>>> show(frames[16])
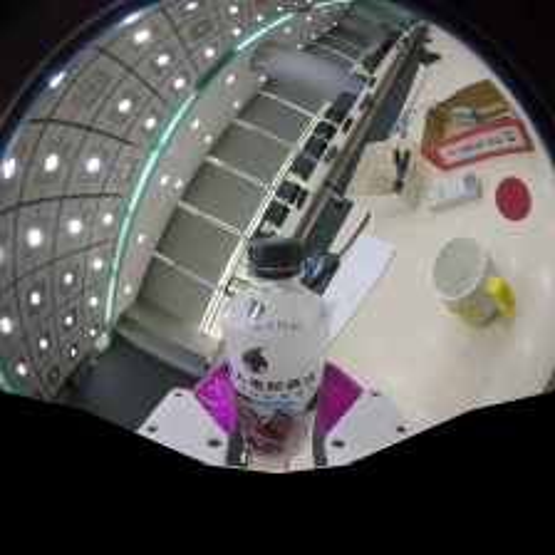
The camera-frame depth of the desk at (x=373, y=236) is 0.55 m.
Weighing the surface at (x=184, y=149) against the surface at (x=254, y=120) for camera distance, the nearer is the surface at (x=184, y=149).
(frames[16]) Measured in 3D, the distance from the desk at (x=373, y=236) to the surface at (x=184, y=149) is 4.35 m.
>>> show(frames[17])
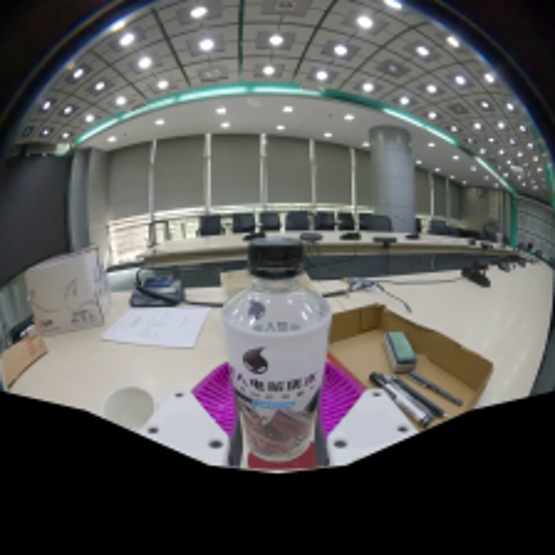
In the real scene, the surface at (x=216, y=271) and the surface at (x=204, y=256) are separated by 0.83 m, point to point.
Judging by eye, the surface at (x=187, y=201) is 4.68 m from the camera.
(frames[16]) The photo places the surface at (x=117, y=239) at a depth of 2.88 m.
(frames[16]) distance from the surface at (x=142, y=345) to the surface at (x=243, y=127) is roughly 5.98 m
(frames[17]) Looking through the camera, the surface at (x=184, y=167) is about 4.40 m away.
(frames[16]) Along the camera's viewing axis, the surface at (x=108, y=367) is 2.85 m out.
